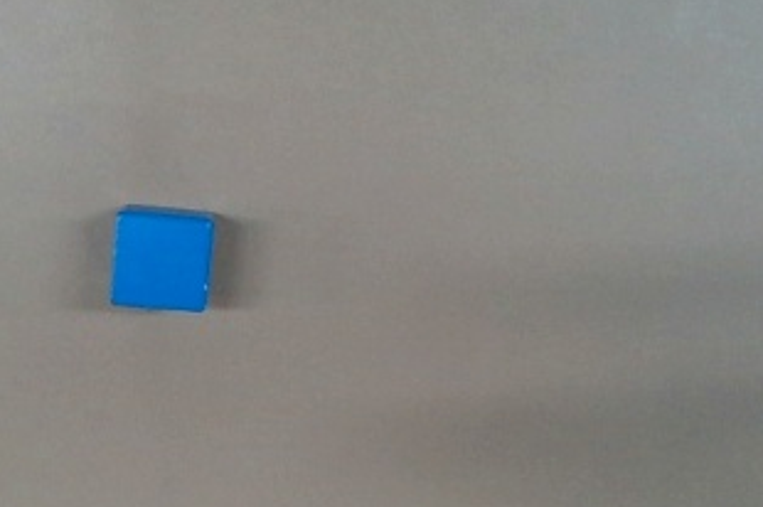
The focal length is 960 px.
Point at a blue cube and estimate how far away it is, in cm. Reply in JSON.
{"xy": [166, 254], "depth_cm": 49.1}
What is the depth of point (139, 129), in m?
0.531
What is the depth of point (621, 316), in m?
0.550
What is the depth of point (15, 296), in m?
0.549
